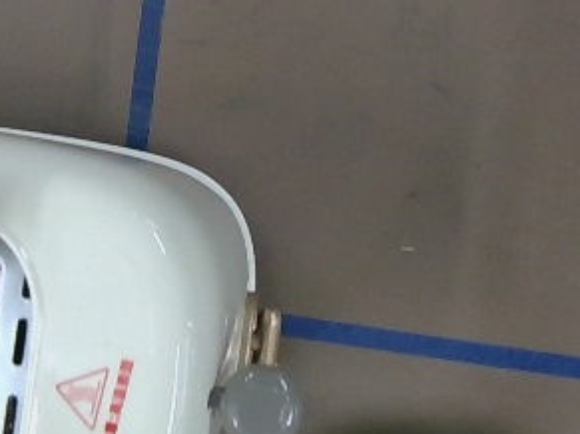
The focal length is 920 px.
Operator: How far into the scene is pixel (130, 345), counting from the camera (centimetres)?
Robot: 25 cm
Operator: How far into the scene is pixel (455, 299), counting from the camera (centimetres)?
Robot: 42 cm
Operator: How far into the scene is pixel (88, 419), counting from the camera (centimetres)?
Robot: 26 cm
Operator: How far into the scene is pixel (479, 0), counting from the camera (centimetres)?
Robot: 40 cm
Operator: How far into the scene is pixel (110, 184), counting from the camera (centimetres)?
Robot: 26 cm
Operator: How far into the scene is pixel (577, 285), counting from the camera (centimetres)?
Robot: 41 cm
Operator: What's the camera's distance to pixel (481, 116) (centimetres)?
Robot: 41 cm
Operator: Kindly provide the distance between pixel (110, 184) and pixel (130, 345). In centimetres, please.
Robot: 5 cm
